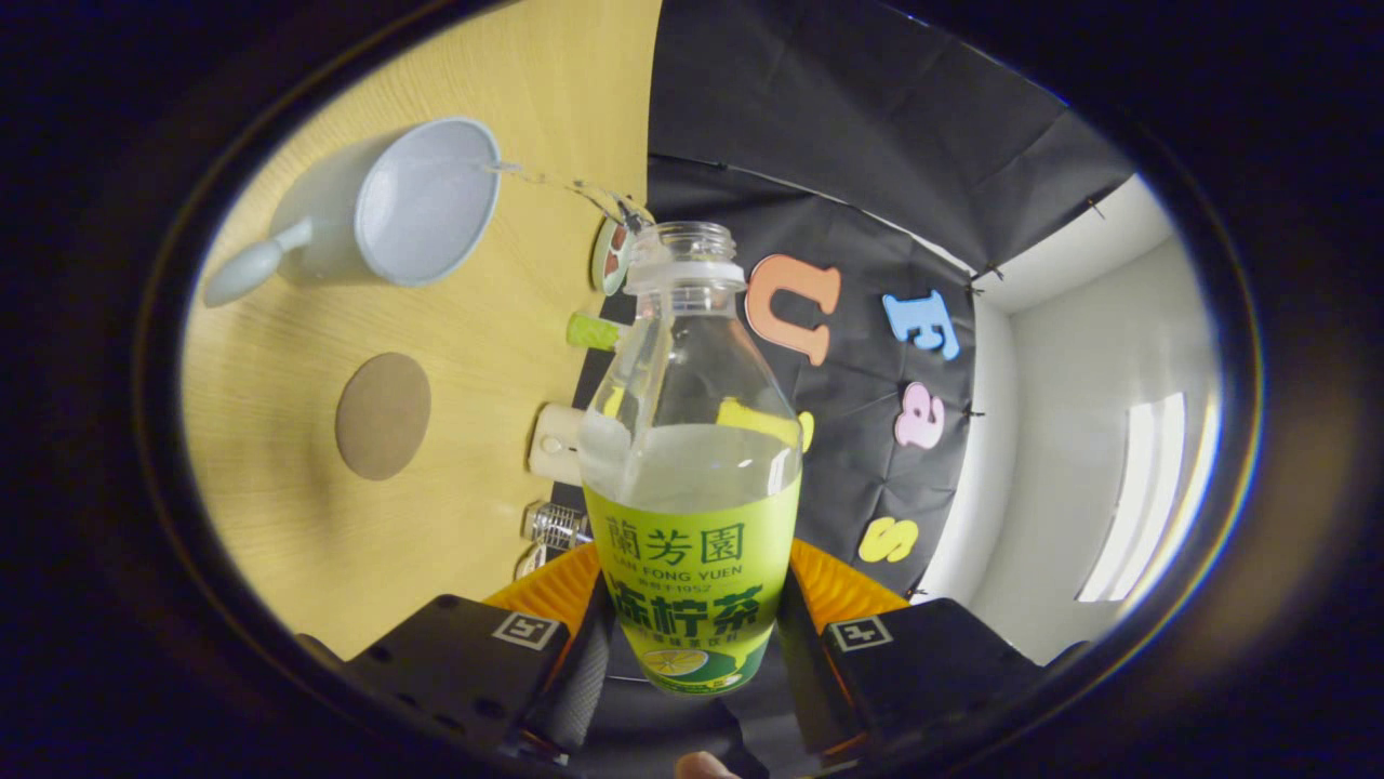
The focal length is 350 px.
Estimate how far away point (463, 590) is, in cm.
36.1
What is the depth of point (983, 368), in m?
1.146
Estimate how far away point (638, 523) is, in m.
0.077
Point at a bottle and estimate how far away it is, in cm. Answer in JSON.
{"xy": [689, 439], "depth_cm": 7.8}
